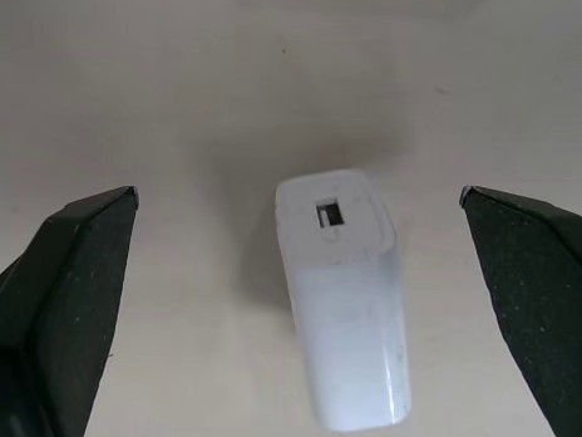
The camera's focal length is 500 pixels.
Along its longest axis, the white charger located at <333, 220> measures 62 millimeters.
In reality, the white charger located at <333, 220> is 23 millimeters wide.
